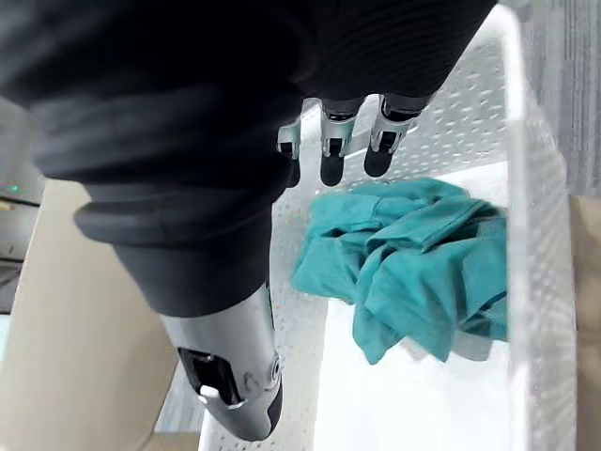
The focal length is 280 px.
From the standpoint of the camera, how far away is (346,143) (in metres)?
0.152

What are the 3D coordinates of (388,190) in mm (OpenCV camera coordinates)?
(85, -42, 252)

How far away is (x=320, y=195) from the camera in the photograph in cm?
29.7

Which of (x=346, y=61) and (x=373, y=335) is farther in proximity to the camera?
(x=373, y=335)

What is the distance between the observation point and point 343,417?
0.292 meters

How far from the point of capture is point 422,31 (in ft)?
0.201

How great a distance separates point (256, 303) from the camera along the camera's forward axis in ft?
0.219

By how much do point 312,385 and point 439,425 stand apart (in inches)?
5.32

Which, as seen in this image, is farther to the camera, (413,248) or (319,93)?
(413,248)

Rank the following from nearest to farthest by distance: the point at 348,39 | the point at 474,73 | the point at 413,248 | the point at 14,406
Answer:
the point at 348,39
the point at 474,73
the point at 413,248
the point at 14,406

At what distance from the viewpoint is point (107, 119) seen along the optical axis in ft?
0.140

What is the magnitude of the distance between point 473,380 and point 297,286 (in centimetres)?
16.3

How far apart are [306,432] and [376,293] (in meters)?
0.217

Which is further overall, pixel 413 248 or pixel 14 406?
pixel 14 406

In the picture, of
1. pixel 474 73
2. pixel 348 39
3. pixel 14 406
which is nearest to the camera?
pixel 348 39

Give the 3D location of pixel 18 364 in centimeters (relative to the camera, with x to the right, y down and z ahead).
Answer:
(-31.2, 14.4, 31.8)

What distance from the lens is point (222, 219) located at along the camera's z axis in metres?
0.053

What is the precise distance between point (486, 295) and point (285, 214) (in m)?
0.203

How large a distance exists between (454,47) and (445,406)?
0.820 feet

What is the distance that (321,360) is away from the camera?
12.87 inches

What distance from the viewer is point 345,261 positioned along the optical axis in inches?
9.25

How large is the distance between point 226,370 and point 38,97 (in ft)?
0.212

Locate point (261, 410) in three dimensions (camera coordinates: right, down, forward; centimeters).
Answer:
(-0.9, 4.9, 8.0)
